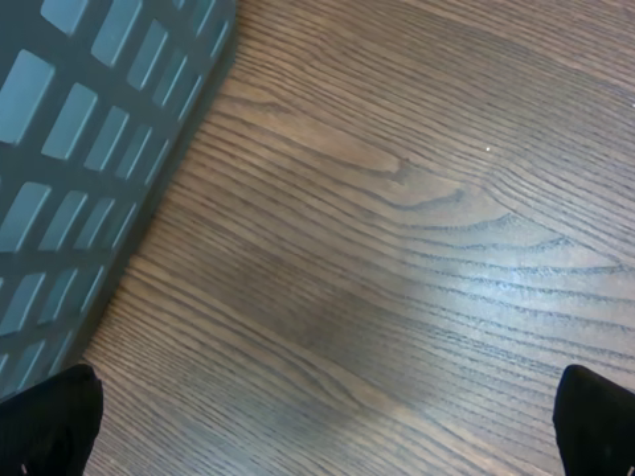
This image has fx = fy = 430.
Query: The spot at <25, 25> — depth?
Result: About 11.4 cm from the camera.
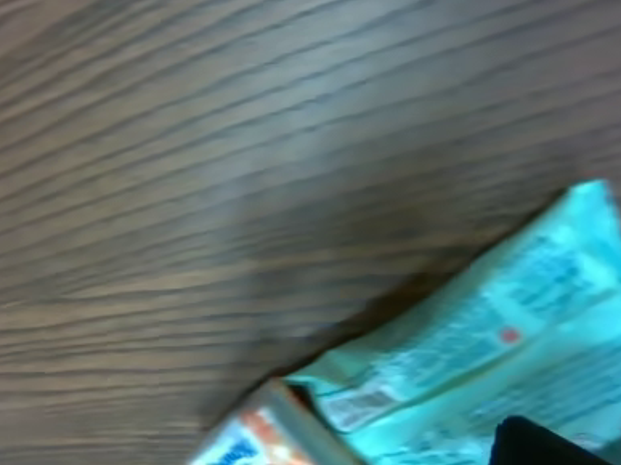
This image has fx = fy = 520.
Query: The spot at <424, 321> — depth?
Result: About 18.8 cm from the camera.
